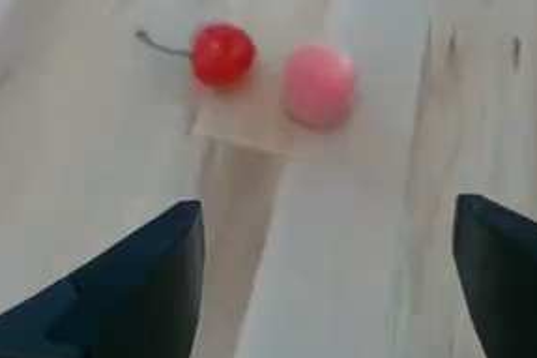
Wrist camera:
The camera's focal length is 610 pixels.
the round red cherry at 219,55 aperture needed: 2.4 centimeters
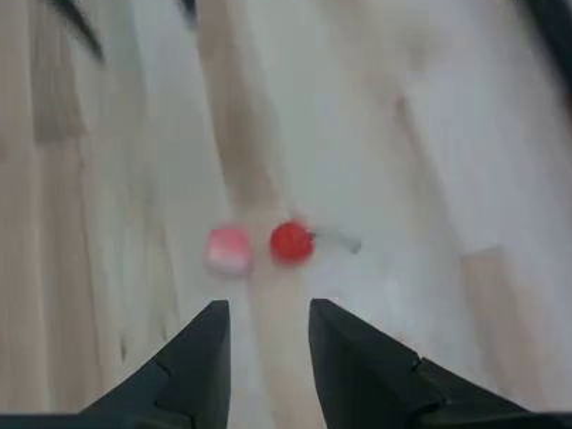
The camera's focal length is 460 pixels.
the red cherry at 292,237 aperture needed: 2.6 centimeters
